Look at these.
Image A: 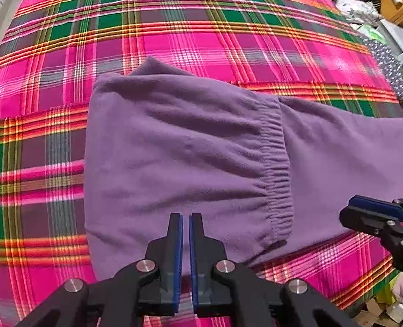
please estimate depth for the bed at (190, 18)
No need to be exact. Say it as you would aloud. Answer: Thirty-one centimetres.
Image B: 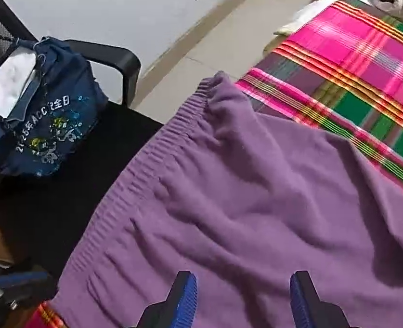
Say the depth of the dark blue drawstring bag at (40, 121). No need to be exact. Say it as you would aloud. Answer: Sixty centimetres.
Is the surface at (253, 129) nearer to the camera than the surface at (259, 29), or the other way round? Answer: The surface at (253, 129).
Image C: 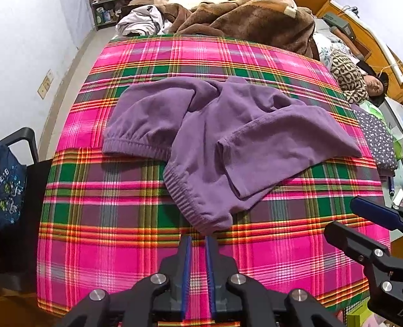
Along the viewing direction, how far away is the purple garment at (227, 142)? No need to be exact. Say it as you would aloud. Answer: Thirty centimetres.
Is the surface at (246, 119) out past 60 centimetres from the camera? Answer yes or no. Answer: No.
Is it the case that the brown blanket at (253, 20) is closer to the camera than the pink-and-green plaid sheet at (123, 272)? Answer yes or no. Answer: No.
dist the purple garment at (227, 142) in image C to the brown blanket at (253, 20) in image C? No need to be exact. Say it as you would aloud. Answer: Eighty-one centimetres.
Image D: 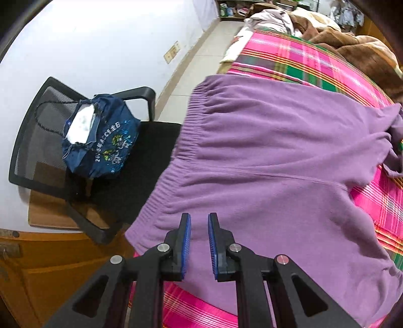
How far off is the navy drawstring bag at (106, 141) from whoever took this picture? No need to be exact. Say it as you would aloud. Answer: Forty-nine centimetres.
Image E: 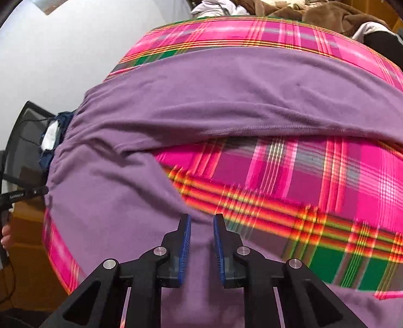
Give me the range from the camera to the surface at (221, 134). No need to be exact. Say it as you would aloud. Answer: Eighteen centimetres.
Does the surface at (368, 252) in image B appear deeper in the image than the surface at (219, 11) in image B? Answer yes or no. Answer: No.
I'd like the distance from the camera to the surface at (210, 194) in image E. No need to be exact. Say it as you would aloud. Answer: Sixteen centimetres.
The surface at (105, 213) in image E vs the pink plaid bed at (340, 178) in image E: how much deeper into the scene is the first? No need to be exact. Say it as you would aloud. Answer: Six centimetres.
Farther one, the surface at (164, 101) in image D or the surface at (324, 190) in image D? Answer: The surface at (164, 101) in image D.
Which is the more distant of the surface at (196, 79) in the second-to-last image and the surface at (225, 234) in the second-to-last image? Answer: The surface at (196, 79) in the second-to-last image.
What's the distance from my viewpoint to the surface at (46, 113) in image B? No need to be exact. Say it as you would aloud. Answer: Sixty centimetres.
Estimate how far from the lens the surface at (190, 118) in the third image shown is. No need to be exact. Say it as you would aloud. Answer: Thirty centimetres.
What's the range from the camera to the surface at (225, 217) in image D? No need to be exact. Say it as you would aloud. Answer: Seventeen centimetres.
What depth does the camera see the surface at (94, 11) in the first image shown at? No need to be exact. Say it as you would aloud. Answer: Twenty-nine centimetres.
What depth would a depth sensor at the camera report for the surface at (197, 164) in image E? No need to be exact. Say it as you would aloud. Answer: Eighteen centimetres.
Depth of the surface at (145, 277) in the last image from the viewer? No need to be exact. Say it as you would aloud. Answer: Six centimetres.
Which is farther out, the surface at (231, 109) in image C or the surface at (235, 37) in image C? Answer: The surface at (235, 37) in image C.
